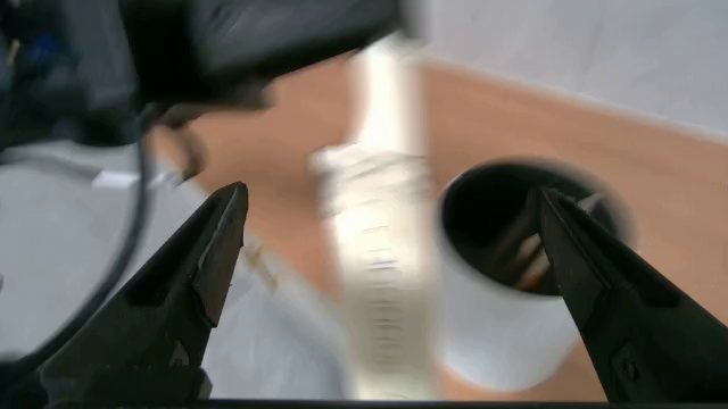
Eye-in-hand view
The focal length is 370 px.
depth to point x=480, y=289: 11.1 inches.
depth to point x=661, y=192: 22.3 inches.
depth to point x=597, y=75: 26.2 inches.
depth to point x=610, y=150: 25.4 inches.
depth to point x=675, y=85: 23.5 inches.
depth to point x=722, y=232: 20.0 inches.
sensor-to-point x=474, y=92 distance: 32.9 inches.
